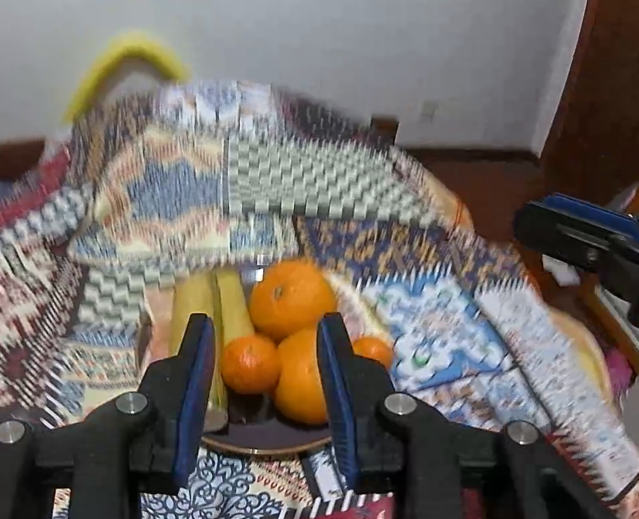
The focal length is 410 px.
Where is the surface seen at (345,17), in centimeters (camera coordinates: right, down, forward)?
(11.9, -89.0, 134.5)

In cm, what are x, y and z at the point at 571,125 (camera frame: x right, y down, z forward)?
(138.2, -67.0, 183.4)

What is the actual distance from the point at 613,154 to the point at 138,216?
6.901ft

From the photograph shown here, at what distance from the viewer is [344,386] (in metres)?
0.090

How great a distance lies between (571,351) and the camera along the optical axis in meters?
0.370

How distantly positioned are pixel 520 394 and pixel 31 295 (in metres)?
0.433

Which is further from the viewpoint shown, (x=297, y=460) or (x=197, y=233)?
(x=197, y=233)

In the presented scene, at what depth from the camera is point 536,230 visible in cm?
14.8

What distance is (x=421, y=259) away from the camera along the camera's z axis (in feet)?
1.414

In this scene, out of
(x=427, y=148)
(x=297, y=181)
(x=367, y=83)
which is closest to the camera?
(x=297, y=181)

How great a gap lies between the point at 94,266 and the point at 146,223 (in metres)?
0.082

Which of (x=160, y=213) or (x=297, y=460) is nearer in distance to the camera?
(x=297, y=460)

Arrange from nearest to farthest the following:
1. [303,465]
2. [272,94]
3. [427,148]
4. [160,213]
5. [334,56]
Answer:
1. [303,465]
2. [160,213]
3. [272,94]
4. [334,56]
5. [427,148]

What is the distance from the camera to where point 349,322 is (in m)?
0.320

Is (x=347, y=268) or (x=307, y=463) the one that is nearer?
(x=307, y=463)

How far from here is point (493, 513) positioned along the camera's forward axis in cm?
6.4

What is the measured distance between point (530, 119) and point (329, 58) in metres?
1.314

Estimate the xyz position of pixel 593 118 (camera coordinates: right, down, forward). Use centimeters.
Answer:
(143.9, -67.1, 169.2)

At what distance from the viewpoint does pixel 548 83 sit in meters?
1.888

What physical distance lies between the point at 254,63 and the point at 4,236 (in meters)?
1.204

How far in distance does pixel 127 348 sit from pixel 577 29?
2362mm

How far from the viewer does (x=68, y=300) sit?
315 mm

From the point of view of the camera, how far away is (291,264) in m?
0.308
